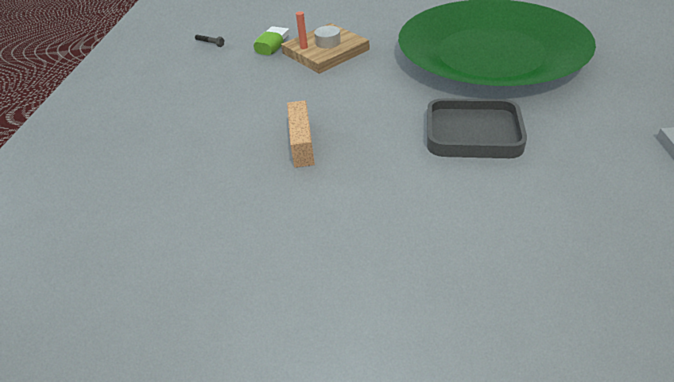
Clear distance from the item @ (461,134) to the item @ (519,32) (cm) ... 1
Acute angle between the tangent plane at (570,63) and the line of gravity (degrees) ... 69
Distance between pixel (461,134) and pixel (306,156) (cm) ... 12
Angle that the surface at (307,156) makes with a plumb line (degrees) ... 0
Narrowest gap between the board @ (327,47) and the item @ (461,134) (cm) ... 12
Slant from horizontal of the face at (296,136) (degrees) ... 0
